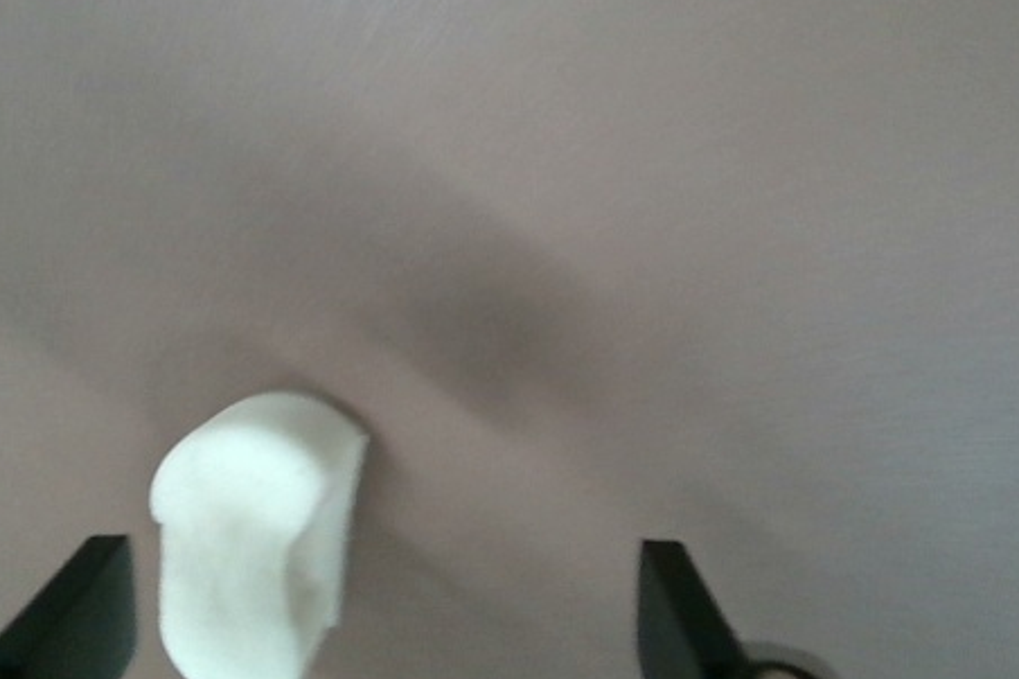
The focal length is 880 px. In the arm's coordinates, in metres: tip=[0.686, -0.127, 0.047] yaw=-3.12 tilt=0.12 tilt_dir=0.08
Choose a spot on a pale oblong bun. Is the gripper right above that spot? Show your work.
Pale oblong bun: pixel (253, 549)
Where the gripper would land: (418, 508)
Error right in the picture ≈ -0.031 m
Error up in the picture ≈ 0.001 m
Picture right, in the arm's axes = (cos(yaw), sin(yaw)) = (cos(-3.12), sin(-3.12)) = (-1.000, -0.022)
Picture up, in the arm's axes = (-sin(yaw), cos(yaw)) = (0.022, -1.000)
Move = error right × picture right + error up × picture up = -0.031 × (-1.000, -0.022) + 0.001 × (0.022, -1.000) = (0.031, 0.000) m
Goal = tip + move = (0.686, -0.127) + (0.031, 0.000) = (0.717, -0.127) m
Length of the move = √(0.031² + 0.000²) = 0.031 m
Lined up (within 0.02 m)? 0.031 ≥ 0.02, so no
